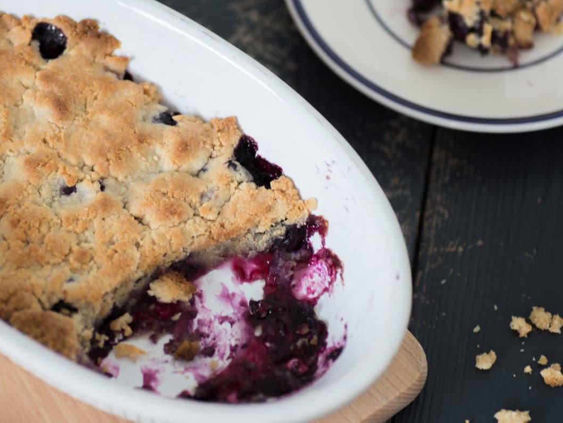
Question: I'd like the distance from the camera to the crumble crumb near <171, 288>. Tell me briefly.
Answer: Somewhere near 53.5 cm.

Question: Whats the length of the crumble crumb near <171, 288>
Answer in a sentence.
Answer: My estimate is 2.1 cm.

